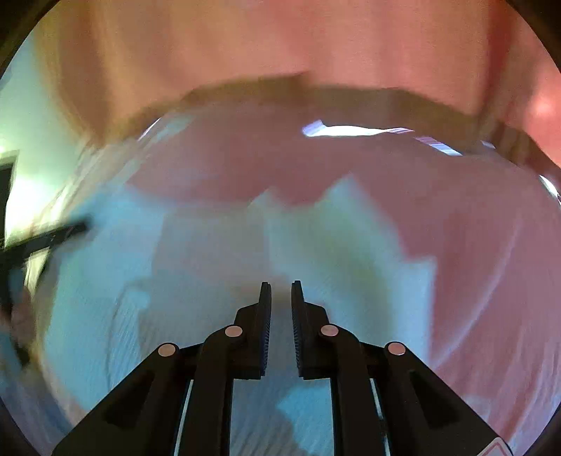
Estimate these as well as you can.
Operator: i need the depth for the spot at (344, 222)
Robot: 174 mm
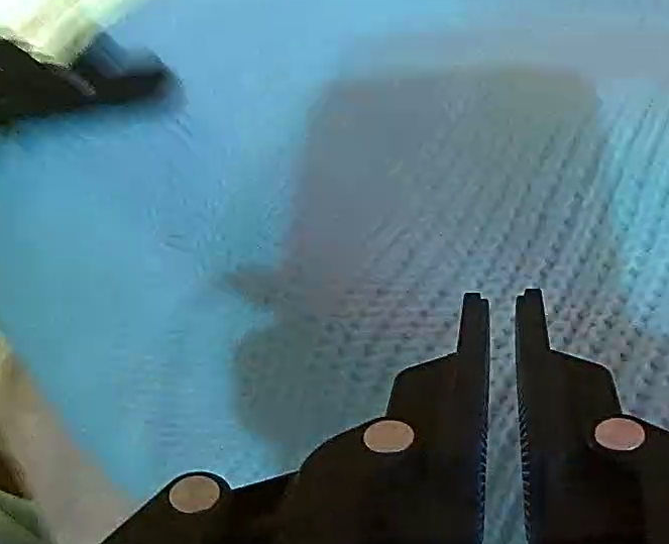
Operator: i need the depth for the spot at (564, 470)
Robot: 76 mm
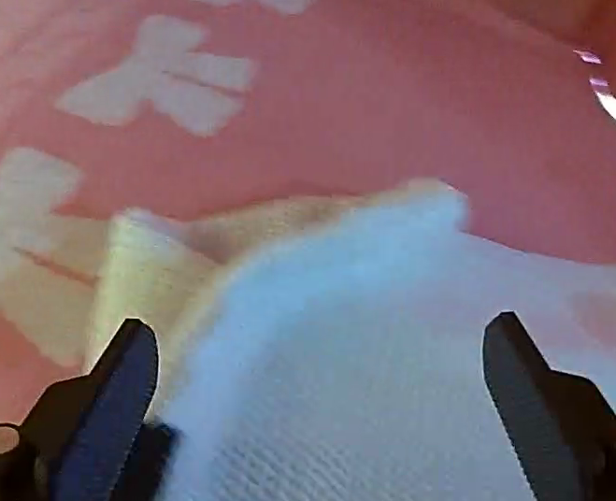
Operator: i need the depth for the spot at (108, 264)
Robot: 226 mm
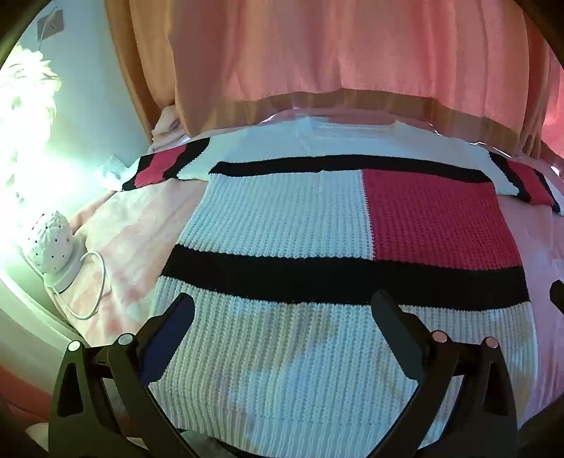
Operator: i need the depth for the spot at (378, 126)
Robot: 409 mm
